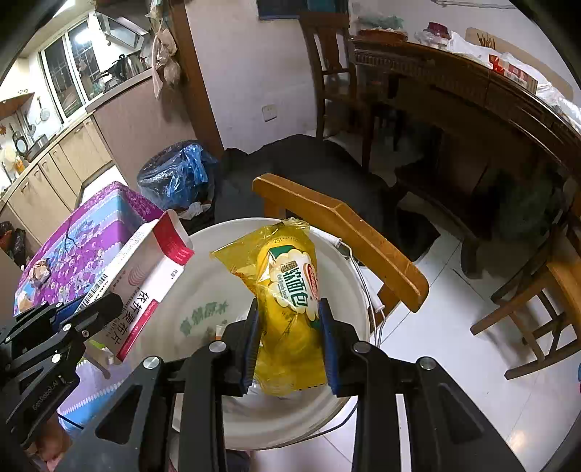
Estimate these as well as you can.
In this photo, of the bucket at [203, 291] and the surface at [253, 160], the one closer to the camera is the bucket at [203, 291].
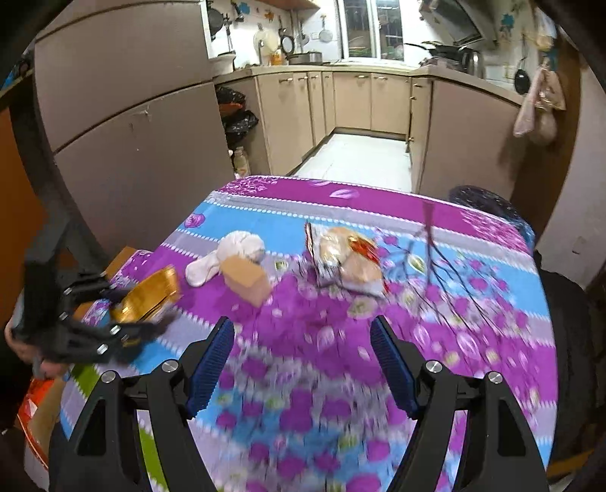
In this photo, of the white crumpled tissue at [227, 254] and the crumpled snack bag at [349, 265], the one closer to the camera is the crumpled snack bag.
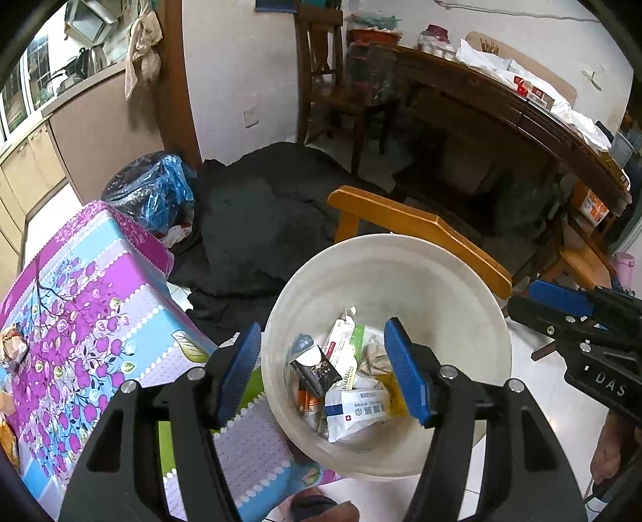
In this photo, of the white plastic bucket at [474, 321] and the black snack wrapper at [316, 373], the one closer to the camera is the white plastic bucket.
